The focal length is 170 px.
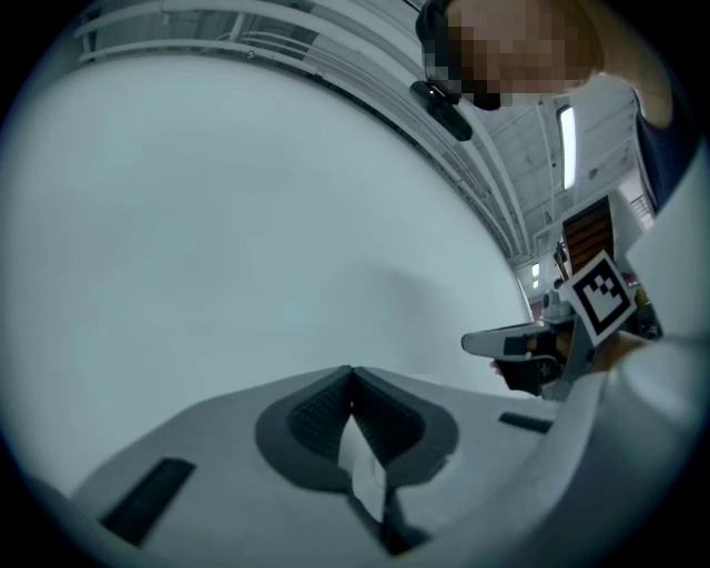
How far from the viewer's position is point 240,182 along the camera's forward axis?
0.536 ft

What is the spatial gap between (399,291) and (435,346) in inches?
4.56

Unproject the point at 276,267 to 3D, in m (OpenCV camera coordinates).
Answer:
(-0.079, -0.017, 0.159)

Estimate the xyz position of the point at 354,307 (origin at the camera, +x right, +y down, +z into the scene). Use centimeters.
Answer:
(-0.1, 2.7, 19.5)

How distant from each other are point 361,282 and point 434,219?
43.6 cm

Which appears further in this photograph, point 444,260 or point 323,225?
point 444,260

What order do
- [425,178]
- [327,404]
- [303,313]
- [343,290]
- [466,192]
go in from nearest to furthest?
[327,404] < [303,313] < [343,290] < [425,178] < [466,192]

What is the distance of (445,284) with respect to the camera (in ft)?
1.184

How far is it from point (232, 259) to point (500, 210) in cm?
248.4

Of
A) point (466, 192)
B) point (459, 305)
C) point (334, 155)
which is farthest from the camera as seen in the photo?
point (466, 192)

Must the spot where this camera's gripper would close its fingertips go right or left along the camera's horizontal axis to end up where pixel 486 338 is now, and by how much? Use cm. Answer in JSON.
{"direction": "right", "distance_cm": 14.2}

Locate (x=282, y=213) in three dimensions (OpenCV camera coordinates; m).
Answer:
(-0.088, -0.086, 0.184)

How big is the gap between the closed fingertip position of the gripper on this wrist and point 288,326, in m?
0.080

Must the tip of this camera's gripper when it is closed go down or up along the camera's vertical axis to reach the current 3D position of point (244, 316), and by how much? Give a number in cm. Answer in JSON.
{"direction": "up", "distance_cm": 2.6}

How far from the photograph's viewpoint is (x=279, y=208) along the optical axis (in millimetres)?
184

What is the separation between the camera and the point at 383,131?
719 mm

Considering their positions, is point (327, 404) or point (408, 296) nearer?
point (327, 404)

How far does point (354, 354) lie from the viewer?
17.3 centimetres

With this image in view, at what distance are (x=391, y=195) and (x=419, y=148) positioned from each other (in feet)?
4.112

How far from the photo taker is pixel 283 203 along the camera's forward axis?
0.623ft

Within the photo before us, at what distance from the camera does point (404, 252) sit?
0.995ft

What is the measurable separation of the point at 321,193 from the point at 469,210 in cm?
164.1

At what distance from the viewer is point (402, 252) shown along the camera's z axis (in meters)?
0.299

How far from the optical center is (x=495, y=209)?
1566 mm

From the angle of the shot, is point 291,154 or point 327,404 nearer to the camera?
point 327,404

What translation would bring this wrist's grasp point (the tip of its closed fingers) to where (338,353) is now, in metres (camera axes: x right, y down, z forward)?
(-0.025, 0.017, 0.054)

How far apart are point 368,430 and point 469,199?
2.081m
